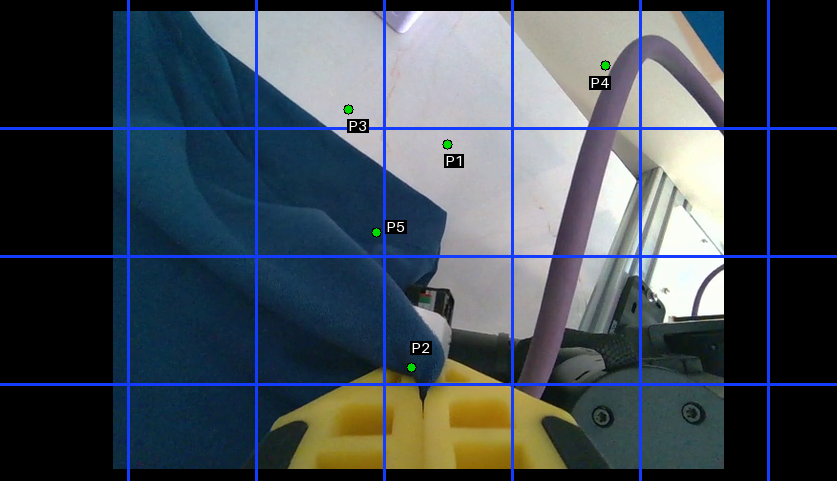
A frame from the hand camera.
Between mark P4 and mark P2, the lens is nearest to mark P2.
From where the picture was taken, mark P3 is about 33.0 cm away.
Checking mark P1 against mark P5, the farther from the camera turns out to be mark P1.
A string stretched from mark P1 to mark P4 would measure 30.6 cm.
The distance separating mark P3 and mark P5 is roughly 11.6 cm.
